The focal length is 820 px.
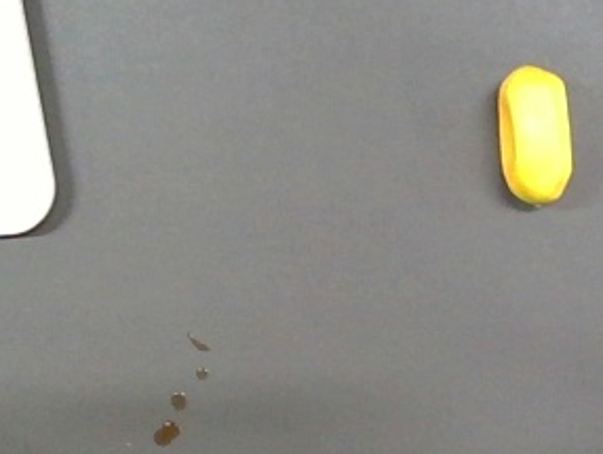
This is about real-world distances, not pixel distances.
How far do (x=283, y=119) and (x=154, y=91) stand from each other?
0.285 ft

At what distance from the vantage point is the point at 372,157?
0.546 metres

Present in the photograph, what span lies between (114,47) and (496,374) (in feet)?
1.095

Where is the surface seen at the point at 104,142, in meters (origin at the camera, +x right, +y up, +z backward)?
(-0.129, 0.054, -0.578)

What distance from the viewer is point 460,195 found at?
537mm

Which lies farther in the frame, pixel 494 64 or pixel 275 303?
pixel 275 303

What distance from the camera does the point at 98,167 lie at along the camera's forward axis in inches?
22.86

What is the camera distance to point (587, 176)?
52.1cm

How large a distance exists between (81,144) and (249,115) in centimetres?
11.7

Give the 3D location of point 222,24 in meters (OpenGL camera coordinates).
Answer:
(-0.048, 0.128, -0.555)

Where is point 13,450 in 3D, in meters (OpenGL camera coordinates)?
(-0.210, -0.166, -0.615)

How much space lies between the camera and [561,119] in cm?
48.2

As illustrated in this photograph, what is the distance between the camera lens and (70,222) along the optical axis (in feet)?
1.930

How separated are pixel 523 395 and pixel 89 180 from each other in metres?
0.331

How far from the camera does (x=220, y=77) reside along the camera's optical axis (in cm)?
55.9

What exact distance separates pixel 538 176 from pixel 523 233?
5.9cm

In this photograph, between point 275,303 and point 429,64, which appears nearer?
point 429,64

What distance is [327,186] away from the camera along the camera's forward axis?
55.3cm

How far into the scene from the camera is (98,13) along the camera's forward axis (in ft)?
1.868

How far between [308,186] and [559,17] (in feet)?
0.636
